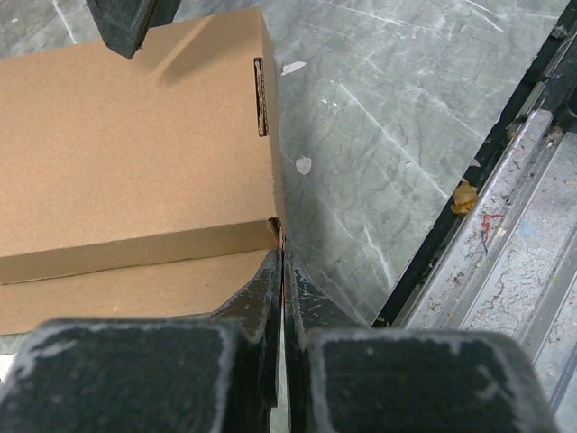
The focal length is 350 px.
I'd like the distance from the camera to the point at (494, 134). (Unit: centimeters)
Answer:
Around 18.4 cm.
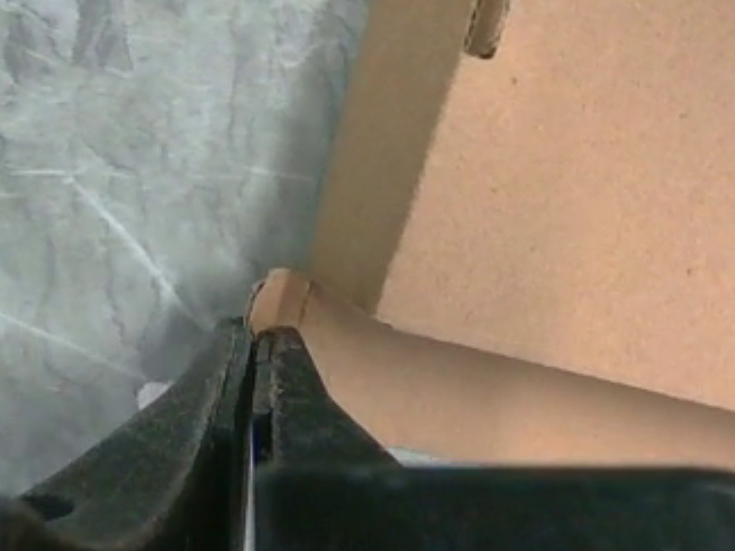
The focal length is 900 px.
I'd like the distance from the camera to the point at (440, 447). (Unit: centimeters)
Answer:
Around 17.2 cm.
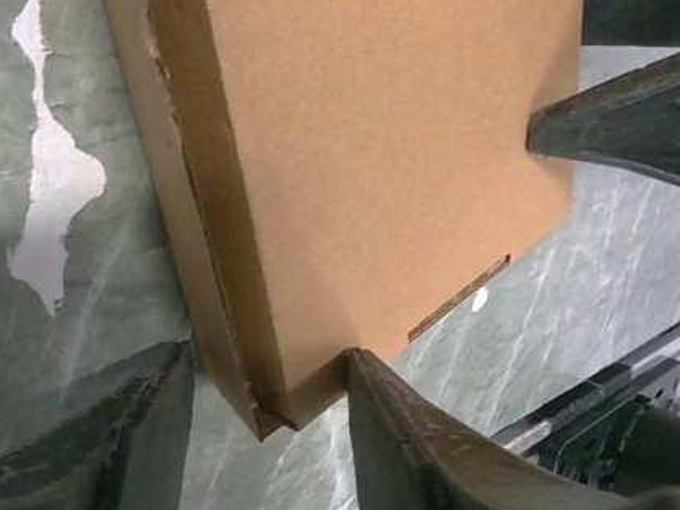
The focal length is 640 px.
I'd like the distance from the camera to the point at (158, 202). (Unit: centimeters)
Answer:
Around 13.9 cm.
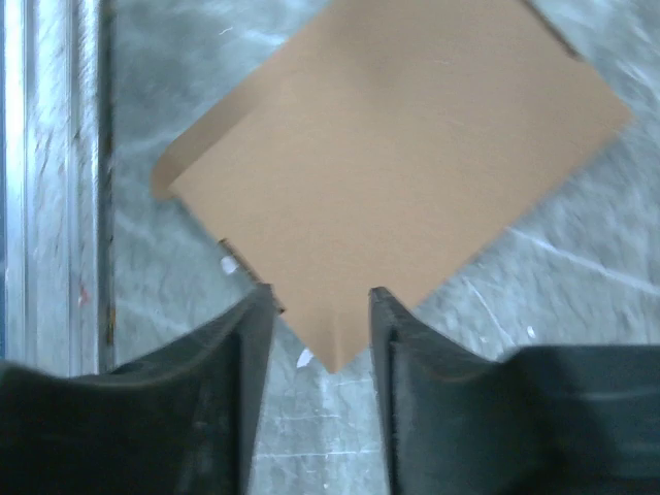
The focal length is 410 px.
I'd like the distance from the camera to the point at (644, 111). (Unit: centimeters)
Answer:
Around 22.7 cm.
